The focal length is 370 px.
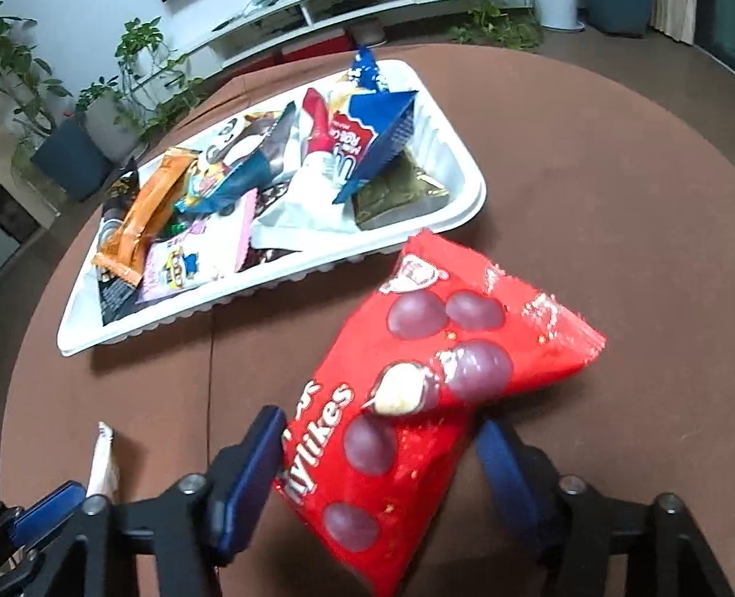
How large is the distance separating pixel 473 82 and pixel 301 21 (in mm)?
1756

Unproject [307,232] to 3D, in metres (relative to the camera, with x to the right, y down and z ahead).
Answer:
(-0.026, -0.029, 0.154)

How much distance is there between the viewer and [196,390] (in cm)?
16.9

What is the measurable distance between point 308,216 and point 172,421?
12.7 cm

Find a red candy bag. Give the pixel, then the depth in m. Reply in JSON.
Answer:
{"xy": [428, 384], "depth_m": 0.087}

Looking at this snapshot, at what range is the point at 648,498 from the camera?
75 millimetres

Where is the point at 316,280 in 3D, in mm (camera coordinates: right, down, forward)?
(-24, -8, 170)

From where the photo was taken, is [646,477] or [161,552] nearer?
[161,552]

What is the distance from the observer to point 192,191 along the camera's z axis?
179 mm

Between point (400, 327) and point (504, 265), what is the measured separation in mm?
64

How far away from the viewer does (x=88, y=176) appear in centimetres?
158.2

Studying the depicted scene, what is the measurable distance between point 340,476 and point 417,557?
4.7cm

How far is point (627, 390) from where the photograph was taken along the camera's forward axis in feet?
0.32

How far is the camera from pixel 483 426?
10.2 cm

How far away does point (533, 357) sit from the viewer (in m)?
0.09

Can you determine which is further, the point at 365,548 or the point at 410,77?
the point at 410,77

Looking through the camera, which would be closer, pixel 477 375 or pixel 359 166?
pixel 477 375

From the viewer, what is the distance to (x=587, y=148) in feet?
0.53
